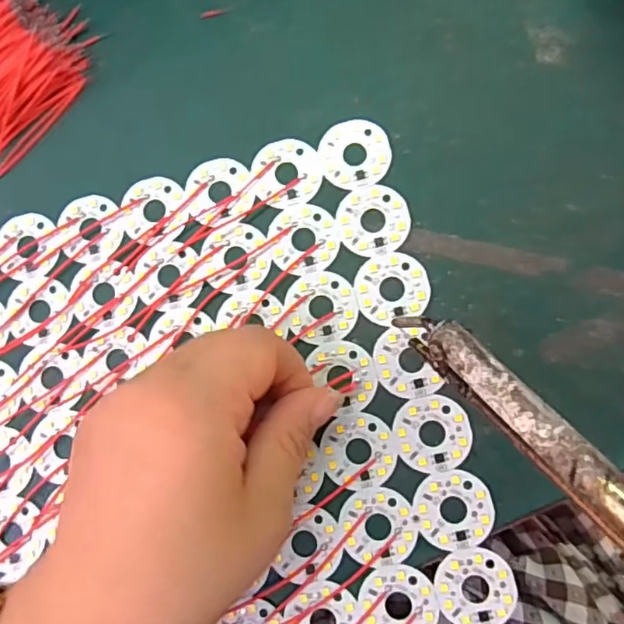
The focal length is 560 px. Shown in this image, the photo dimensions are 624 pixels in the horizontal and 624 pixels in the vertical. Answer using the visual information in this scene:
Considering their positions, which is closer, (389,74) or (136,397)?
(136,397)

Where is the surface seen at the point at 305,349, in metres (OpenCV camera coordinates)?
(-0.004, 0.016, 0.239)

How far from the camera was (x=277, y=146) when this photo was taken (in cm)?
25.0

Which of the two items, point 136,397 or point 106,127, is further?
point 106,127

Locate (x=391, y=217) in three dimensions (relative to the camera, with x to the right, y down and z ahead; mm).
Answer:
(33, -41, 244)

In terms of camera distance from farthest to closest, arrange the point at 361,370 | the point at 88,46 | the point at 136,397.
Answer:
the point at 88,46 → the point at 361,370 → the point at 136,397

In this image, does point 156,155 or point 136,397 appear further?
point 156,155

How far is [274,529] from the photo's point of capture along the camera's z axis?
0.180 meters

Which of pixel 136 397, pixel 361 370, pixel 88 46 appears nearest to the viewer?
pixel 136 397

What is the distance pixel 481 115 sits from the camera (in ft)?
0.809

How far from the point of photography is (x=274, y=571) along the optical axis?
229 millimetres

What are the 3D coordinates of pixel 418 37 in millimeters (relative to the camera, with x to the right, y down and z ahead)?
(47, -122, 254)

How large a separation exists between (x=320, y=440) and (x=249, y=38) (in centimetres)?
18.5

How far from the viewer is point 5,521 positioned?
0.238 meters

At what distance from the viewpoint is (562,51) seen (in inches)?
9.74

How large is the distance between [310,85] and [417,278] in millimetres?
100

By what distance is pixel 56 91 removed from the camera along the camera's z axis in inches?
10.10

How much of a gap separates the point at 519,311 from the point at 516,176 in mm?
57

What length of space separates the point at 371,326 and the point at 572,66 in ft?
0.461

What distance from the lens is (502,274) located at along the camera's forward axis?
0.239 metres

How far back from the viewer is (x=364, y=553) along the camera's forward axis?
0.227 m

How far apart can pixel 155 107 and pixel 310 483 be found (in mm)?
183

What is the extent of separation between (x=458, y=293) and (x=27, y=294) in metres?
0.191
